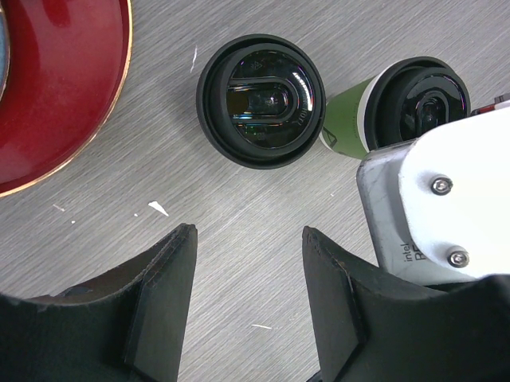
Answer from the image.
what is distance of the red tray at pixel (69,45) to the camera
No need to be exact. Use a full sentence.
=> The estimated depth of the red tray at pixel (69,45) from the camera is 27 centimeters.
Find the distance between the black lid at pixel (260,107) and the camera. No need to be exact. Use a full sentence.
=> Relative to the camera, the black lid at pixel (260,107) sits at a depth of 20 centimeters.
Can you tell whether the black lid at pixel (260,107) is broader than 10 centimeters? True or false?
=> false
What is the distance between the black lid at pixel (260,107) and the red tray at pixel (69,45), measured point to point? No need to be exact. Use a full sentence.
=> The red tray at pixel (69,45) lies at a distance from the black lid at pixel (260,107) of about 19 centimeters.
